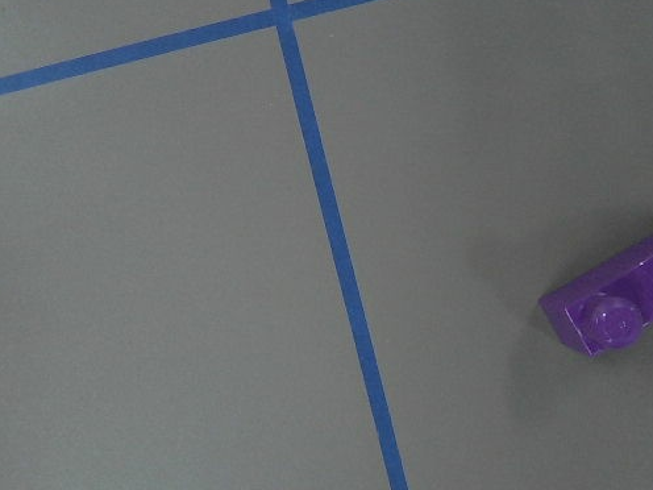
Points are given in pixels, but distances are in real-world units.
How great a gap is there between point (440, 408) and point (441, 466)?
35 mm

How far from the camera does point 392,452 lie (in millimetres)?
370

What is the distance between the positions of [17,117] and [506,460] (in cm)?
35.7

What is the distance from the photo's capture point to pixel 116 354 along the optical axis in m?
0.365

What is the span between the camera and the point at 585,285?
1.143ft

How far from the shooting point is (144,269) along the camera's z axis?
1.194 ft

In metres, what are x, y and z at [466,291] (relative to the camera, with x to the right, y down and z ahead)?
(0.084, 0.028, 0.367)

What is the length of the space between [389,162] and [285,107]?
0.070 meters

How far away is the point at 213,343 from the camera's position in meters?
0.366

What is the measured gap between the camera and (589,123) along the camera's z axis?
365 millimetres

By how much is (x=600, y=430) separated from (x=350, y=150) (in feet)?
0.737

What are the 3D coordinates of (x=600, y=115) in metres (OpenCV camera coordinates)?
(0.162, -0.077, 0.365)

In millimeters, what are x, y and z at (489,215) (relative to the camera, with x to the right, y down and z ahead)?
(97, -18, 366)

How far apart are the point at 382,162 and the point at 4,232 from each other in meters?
0.229

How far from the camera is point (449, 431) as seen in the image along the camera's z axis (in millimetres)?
370

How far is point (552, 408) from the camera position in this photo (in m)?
0.370

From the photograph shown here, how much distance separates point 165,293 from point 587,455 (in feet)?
0.891

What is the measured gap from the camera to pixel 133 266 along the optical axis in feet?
1.194
